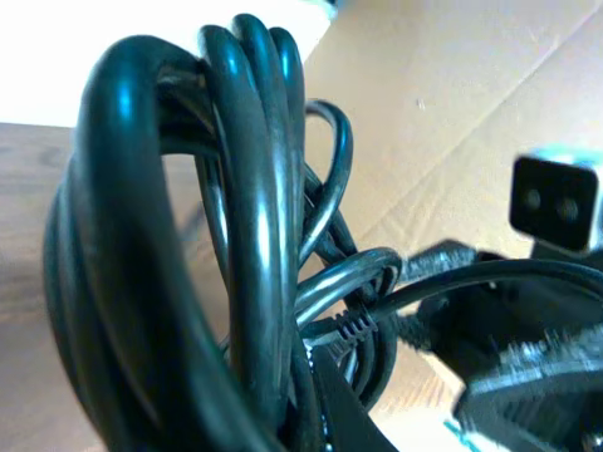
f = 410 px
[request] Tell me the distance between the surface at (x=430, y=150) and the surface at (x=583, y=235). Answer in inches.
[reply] around 28.8 inches
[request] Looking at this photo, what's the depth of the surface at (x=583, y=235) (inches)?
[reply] around 7.2 inches
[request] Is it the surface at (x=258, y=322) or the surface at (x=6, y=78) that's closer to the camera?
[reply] the surface at (x=258, y=322)
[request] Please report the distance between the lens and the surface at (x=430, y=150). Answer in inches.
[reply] around 34.6 inches
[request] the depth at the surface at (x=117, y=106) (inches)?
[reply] around 2.6 inches
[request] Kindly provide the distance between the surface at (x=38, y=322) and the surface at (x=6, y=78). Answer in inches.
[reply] around 14.8 inches
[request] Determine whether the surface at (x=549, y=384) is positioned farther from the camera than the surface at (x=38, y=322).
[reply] no
